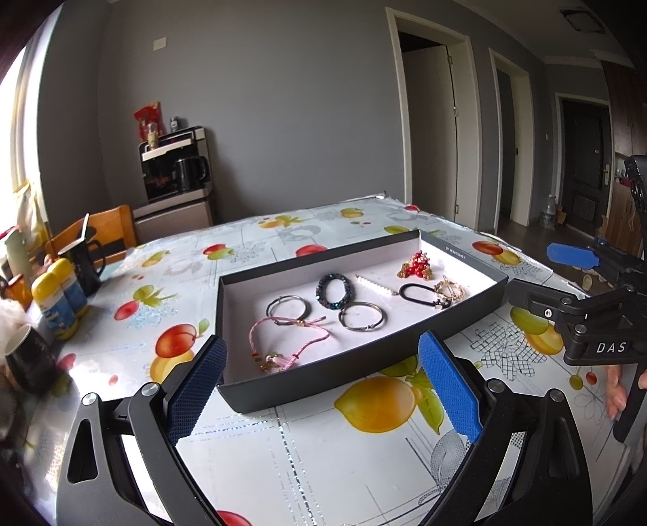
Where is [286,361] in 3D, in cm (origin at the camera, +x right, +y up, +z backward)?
(-3.2, -8.2, -20.5)

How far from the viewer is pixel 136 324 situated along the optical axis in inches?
10.68

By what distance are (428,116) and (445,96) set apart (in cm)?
31.8

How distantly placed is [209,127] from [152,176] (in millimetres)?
420

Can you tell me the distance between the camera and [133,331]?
257 millimetres

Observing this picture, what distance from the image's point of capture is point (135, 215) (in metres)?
0.892

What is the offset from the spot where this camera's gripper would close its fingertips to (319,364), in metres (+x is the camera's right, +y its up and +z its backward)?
(-0.003, -0.031, -0.030)

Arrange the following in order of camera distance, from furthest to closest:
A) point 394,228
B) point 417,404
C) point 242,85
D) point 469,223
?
point 469,223, point 242,85, point 394,228, point 417,404

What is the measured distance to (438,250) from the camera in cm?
32.4

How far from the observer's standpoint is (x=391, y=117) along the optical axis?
4.667 feet

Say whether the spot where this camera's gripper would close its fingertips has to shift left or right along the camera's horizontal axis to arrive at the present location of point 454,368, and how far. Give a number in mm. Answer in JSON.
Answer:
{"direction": "right", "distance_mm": 47}

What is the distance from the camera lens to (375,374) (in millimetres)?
191

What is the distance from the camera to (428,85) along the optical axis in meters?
1.811

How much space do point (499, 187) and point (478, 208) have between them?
408 mm

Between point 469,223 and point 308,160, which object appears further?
point 469,223

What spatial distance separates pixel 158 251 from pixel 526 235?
10.490 ft

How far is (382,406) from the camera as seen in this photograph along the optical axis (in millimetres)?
162

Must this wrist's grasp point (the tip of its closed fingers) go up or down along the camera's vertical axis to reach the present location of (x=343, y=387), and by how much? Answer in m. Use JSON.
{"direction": "down", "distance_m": 0.061}

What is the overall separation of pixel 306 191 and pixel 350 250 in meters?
1.236

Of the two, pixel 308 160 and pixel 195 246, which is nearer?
pixel 195 246

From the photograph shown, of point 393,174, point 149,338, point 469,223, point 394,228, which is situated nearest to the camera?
point 149,338

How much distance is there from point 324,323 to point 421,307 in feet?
0.352

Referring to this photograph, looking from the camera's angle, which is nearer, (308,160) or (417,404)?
(417,404)

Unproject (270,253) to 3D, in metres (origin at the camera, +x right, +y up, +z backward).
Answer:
(-0.095, 0.024, -0.433)

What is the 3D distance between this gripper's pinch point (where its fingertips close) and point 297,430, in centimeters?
8.7

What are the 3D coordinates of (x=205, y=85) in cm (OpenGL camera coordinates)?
(-66.8, 102.4, -100.2)

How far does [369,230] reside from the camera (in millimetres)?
487
